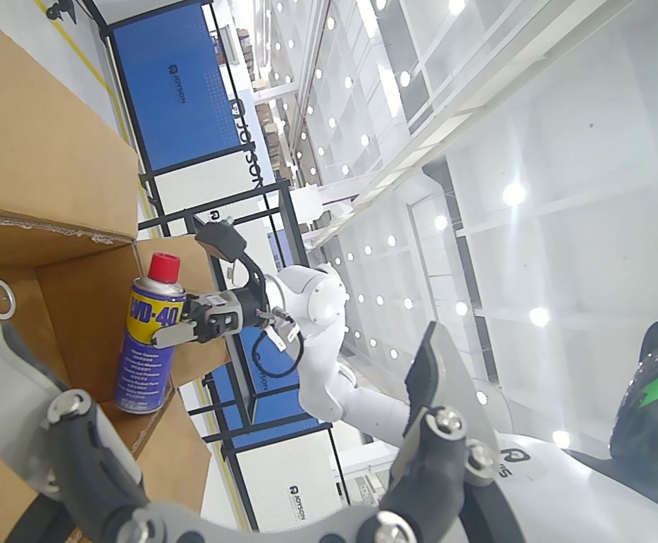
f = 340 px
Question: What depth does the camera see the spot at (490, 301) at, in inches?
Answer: Roughly 216.3 in.

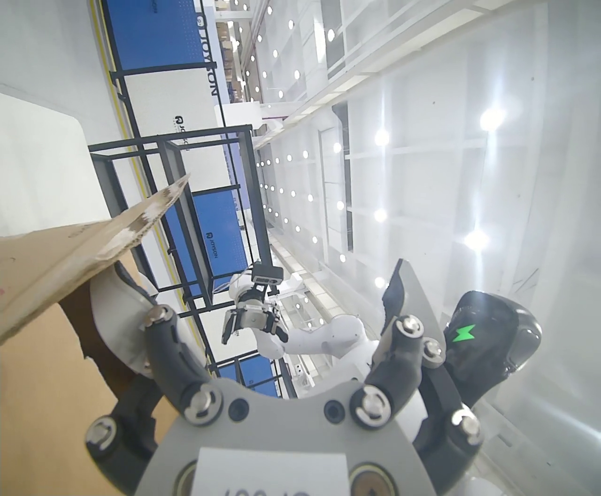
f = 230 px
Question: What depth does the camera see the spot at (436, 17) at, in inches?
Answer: Roughly 121.6 in.

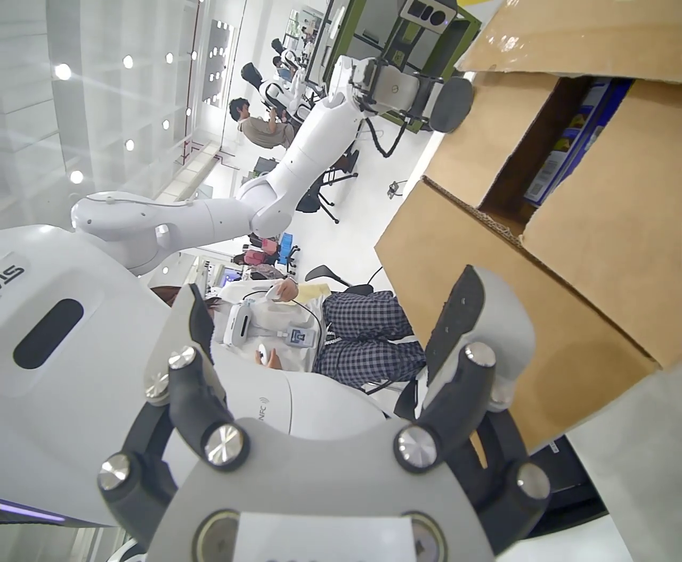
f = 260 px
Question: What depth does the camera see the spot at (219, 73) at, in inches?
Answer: Roughly 206.0 in.

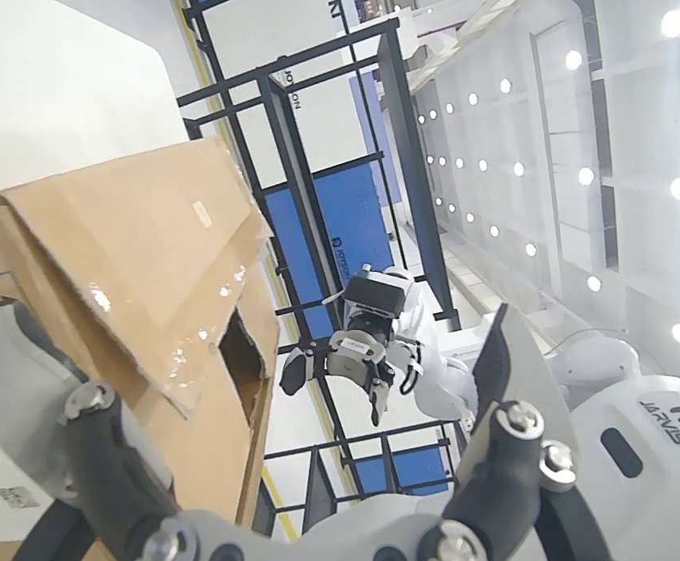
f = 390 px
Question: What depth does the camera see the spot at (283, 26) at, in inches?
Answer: Roughly 107.2 in.

